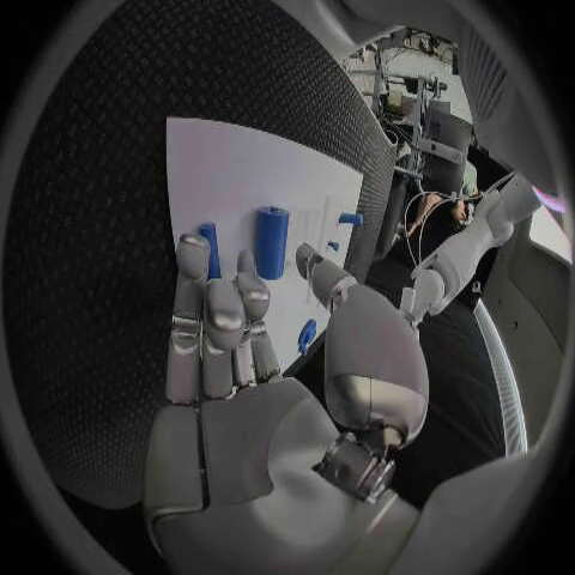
Guess how far point (x=395, y=213) is from the lens. Report lengths in inches. Tell me briefly. Answer: It's roughly 45.6 inches from the lens.
Give me the range from the camera to point (x=367, y=187). Report lengths in inches. Tell me briefly. Answer: 14.6 inches, roughly.
how far away is point (x=289, y=307) from the camera in this shot
Report lengths in inches. Tell me briefly. Answer: It's roughly 11.1 inches from the lens.
How far does the camera sit from point (x=191, y=174) in inches? Tell me briefly. Answer: Close to 4.1 inches.
Point (x=326, y=158) is how far from the camera in inches? Tell me briefly. Answer: It's about 8.3 inches away.
What distance separates point (x=349, y=248) from the camera in inches? Tell me briefly. Answer: I'd estimate 16.2 inches.
Q: distance between point (x=349, y=248) and point (x=367, y=187) in inches? Tell me briefly. Answer: About 5.8 inches apart.
Compute the depth of point (x=209, y=224) in camera coordinates. Report lengths in inches. Tell me briefly. Answer: 4.8 inches from the camera.
